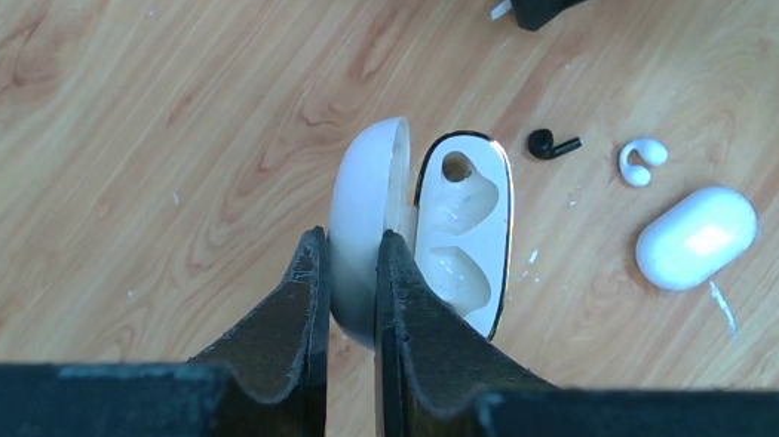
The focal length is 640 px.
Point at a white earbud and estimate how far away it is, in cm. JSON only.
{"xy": [650, 150], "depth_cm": 36.1}
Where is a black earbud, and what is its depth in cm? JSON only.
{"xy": [542, 148], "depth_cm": 37.1}
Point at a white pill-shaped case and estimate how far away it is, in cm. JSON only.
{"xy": [454, 224], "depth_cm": 15.3}
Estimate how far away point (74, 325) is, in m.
0.395
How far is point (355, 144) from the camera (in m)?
0.144
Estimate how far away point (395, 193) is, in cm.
13.9
